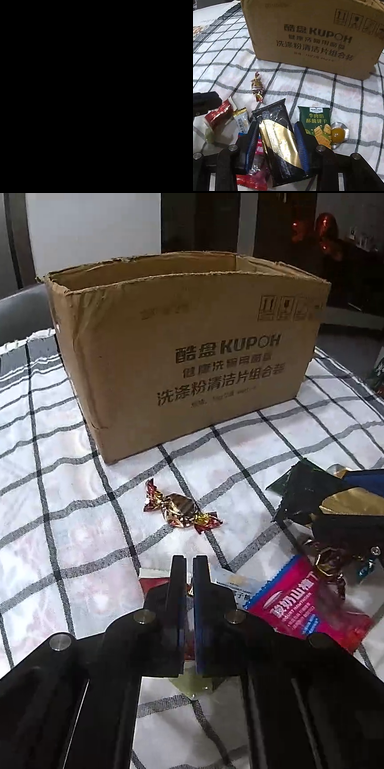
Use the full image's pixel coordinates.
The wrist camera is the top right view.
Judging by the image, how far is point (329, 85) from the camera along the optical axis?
8.69 inches

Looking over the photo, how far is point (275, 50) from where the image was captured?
21.7cm

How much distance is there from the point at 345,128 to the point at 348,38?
0.439 ft

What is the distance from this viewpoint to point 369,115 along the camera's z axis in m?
0.188

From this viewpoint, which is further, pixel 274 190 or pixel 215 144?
pixel 215 144

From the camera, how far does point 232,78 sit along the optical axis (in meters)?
0.233

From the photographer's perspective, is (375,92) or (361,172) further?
(375,92)

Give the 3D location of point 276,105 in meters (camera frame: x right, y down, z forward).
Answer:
(-0.013, 0.010, 0.131)

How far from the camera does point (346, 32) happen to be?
0.475 ft

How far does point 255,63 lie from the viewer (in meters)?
0.251

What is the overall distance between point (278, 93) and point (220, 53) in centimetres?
20.0

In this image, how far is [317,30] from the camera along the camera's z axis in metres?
0.157

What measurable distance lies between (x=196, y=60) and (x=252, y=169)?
1.068 feet

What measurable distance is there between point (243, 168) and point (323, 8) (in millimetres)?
181

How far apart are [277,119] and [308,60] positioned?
0.140m

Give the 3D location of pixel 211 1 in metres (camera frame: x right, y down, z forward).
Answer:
(-0.545, -0.690, 0.576)

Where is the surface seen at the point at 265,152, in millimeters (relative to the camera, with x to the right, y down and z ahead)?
(-20, 53, 105)

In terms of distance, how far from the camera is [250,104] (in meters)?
0.205

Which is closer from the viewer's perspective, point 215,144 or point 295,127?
point 295,127

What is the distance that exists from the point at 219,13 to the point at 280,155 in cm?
68.1

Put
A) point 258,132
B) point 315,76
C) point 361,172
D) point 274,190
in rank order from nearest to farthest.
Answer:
point 361,172 < point 258,132 < point 274,190 < point 315,76

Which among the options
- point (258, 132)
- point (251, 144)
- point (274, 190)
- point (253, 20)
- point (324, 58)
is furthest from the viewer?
point (324, 58)

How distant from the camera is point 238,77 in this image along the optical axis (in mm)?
233
